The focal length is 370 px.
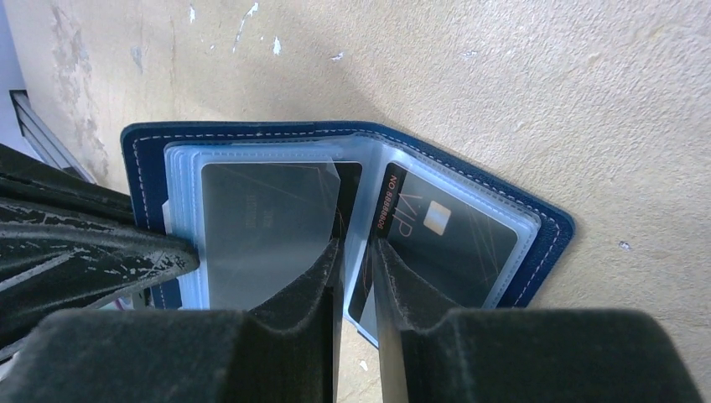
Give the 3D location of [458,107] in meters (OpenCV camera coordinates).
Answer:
(0.031, -0.033, 0.119)

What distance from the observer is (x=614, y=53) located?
0.295 ft

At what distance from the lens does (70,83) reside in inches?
14.19

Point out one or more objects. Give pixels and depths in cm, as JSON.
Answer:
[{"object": "cover", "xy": [142, 168], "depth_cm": 10.7}, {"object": "grey credit card", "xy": [259, 227], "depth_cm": 13.3}, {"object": "dark VIP credit card", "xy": [454, 243], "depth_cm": 12.8}]

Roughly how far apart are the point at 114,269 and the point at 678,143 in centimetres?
16.7

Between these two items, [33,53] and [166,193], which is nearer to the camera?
[166,193]

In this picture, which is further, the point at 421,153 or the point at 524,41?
the point at 421,153

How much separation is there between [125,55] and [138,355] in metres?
0.30

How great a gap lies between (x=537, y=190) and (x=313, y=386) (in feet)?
0.28

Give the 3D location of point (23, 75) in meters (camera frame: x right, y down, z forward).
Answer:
(-0.439, -0.171, 0.468)

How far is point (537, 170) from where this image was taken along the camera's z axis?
0.11 meters

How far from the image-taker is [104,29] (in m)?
0.27

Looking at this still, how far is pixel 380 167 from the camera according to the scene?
13.9cm

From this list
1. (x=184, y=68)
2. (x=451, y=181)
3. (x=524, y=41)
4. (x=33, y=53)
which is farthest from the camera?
(x=33, y=53)

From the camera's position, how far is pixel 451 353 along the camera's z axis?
0.116 feet

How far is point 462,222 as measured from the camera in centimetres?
12.3

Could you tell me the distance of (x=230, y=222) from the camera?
0.415ft

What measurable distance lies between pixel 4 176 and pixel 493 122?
148 mm
